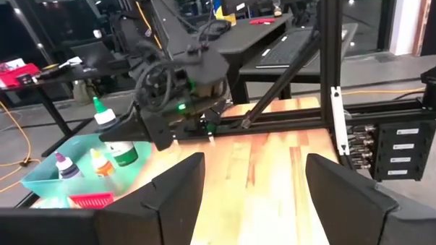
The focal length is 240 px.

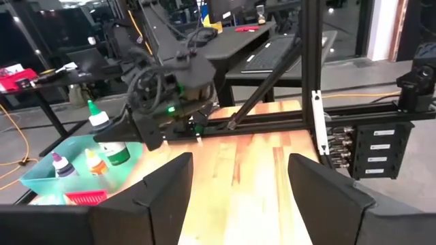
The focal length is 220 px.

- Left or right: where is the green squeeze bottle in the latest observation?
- Left.
